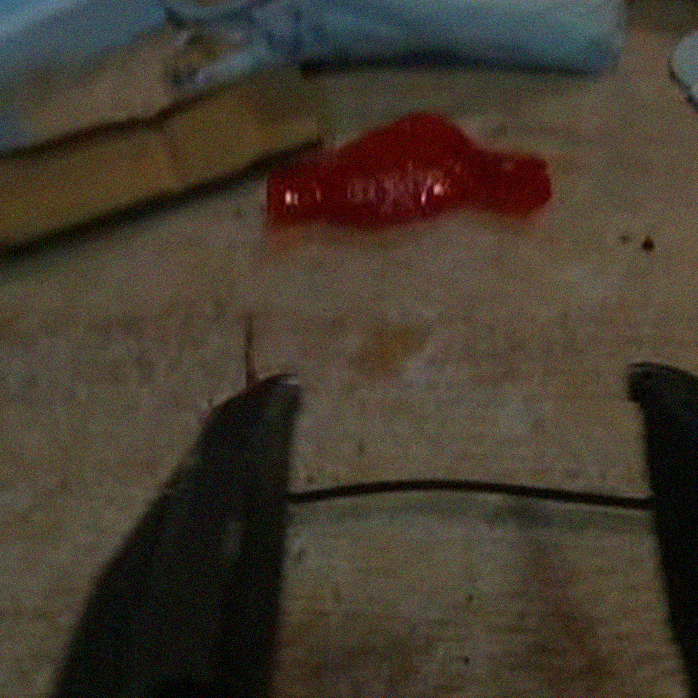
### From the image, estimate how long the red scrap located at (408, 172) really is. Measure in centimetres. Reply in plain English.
Tip to tip, the red scrap located at (408, 172) measures about 6.1 cm.

